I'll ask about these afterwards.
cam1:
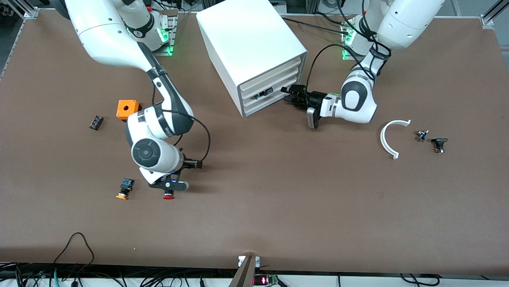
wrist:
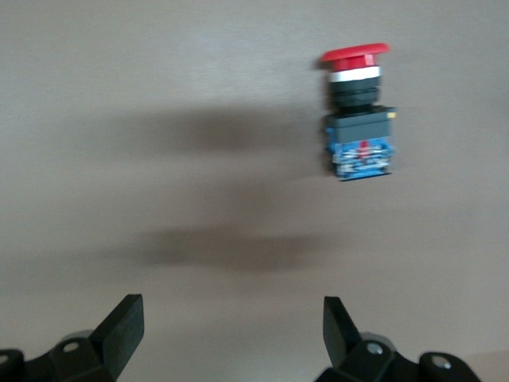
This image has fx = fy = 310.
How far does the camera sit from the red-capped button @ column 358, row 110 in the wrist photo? Depth: 18.5 centimeters.
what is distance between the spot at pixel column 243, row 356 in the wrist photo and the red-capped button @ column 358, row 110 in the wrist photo Roughly 22.1 centimeters.
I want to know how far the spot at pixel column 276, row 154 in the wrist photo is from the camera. 21.6 centimeters from the camera.
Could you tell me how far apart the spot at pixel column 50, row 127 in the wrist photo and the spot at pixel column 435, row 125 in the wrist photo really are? It's about 26.5 centimeters.
